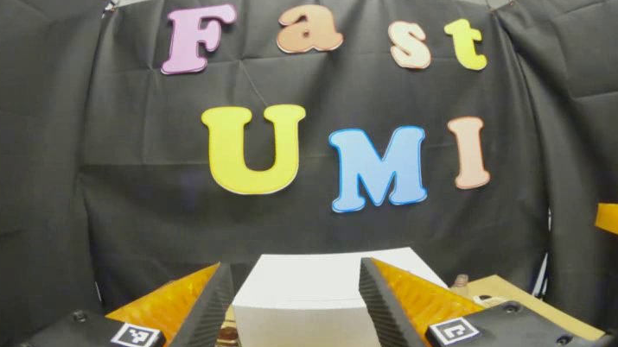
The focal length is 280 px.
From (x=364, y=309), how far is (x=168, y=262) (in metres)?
0.71

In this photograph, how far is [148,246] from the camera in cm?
84.2

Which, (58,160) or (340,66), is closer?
(58,160)

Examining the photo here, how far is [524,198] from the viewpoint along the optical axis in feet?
3.24

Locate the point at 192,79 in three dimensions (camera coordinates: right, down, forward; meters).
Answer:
(-0.441, -0.394, 0.919)

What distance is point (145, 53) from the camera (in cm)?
88.4

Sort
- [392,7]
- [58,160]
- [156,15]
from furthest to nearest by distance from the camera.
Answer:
[392,7] > [156,15] > [58,160]

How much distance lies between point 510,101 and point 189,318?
1444 millimetres

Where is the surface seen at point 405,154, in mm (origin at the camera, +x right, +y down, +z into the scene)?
(361, -71, 983)

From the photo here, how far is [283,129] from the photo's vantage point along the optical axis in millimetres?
945

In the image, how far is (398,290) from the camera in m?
0.12

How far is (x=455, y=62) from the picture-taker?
41.19 inches

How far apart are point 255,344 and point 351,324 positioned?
0.707 ft

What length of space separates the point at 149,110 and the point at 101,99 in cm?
23.1

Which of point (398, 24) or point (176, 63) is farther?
point (398, 24)

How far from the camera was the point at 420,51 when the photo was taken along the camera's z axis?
1.03 m

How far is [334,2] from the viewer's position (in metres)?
1.03

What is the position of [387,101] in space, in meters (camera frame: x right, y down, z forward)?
(0.306, -0.307, 0.996)

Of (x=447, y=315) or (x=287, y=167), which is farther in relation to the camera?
(x=287, y=167)

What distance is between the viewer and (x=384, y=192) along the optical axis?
38.18 inches

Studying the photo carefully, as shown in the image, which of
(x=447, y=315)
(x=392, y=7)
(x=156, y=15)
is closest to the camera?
(x=447, y=315)

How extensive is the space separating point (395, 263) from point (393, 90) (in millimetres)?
729

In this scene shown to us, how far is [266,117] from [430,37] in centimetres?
87.3
